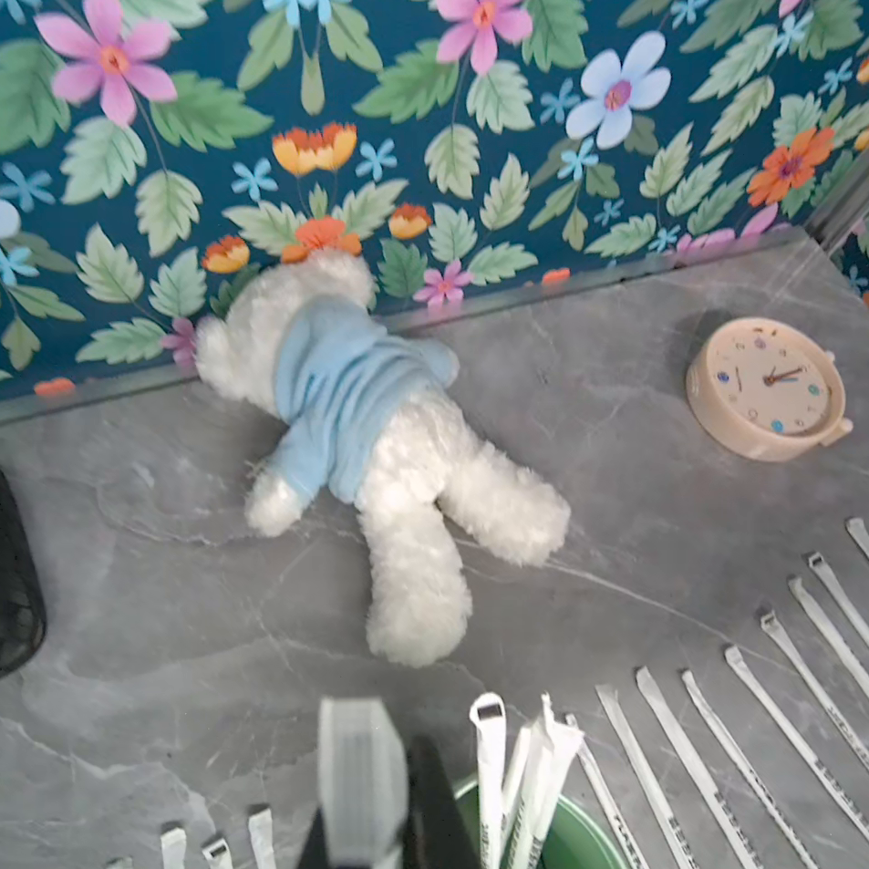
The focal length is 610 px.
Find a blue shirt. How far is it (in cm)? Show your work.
Location: (349, 374)
Edge pixels: (274, 468), (387, 331)
Size in pixels = √((387 − 274)² + (468 − 331)²) = 178 px
True size ≈ 12.4 cm
Distance = focal length × true size / size in pixels = 610 × 12.4 / 178 = 42.5 cm
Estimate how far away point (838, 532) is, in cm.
52.2
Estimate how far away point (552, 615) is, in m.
0.47
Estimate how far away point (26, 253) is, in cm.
43.4
